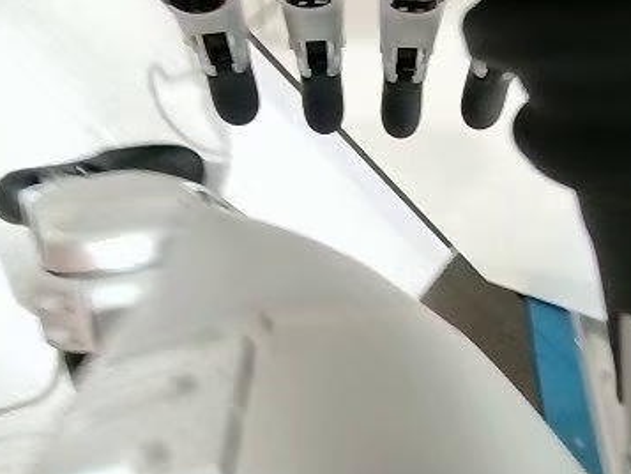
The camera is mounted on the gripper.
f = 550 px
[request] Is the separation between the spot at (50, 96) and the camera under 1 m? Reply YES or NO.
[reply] YES
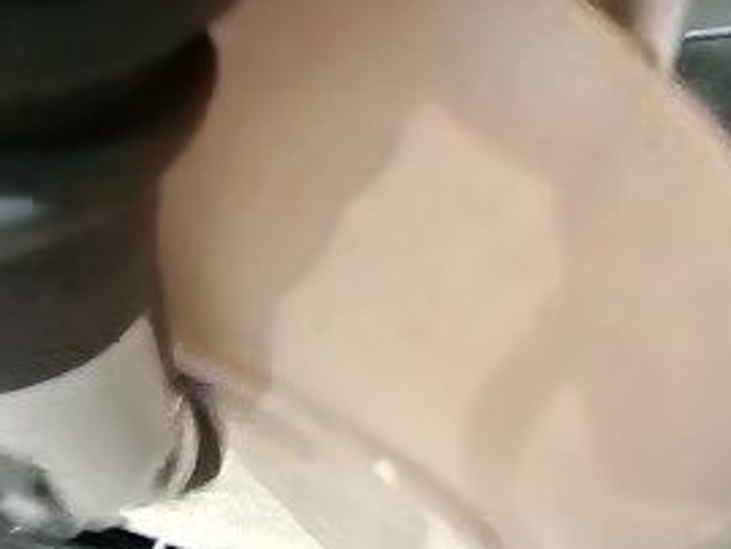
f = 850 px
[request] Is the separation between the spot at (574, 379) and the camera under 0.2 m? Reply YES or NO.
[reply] YES
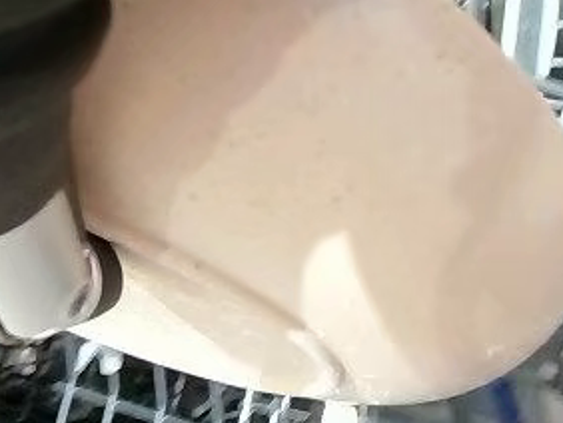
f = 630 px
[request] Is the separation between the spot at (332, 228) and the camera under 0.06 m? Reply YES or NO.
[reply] NO
